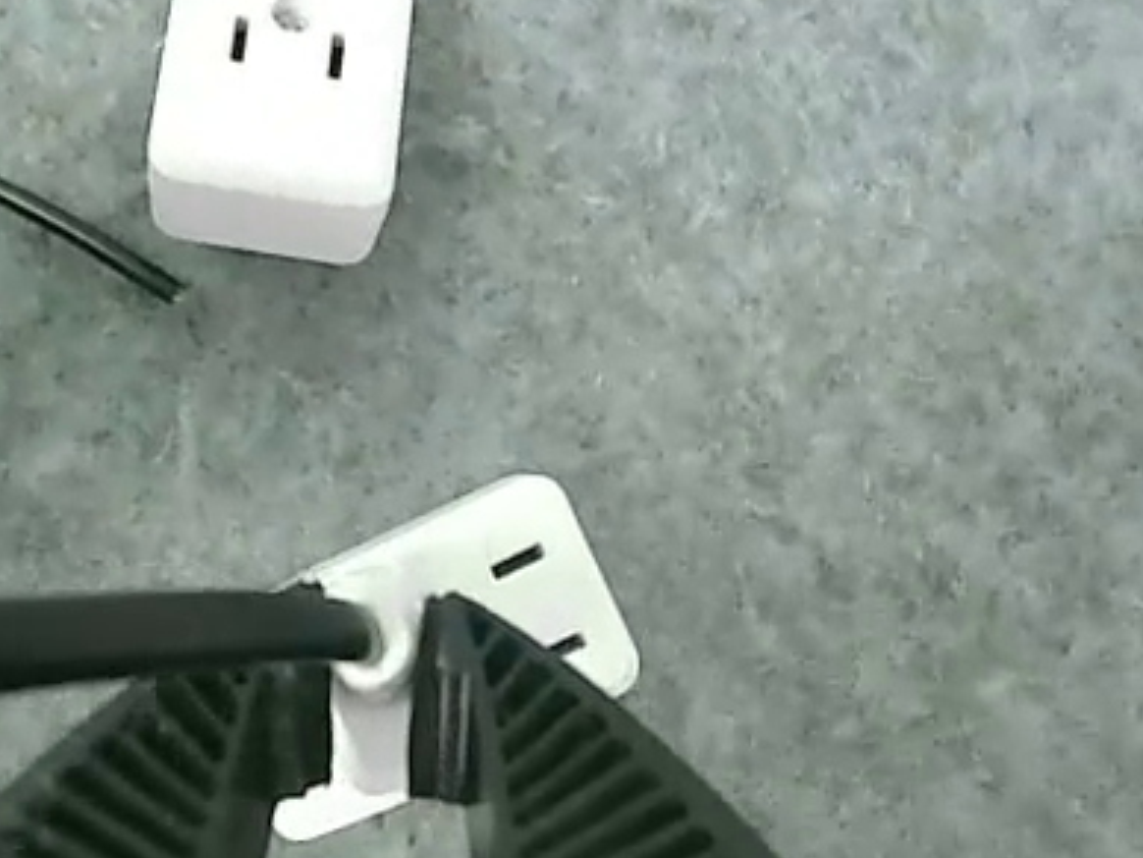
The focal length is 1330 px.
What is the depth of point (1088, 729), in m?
0.199
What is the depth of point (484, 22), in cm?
20.3
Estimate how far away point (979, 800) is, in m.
0.195
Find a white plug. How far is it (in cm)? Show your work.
Location: (278, 107)
Edge pixels: (169, 21), (408, 58)
Span in pixels = sqrt((408 - 169)^2 + (58 - 21)^2) = 242 px
True span ≈ 3.0 cm
Depth = focal length * true span / span in pixels = 1330 * 3.0 / 242 = 16.5 cm
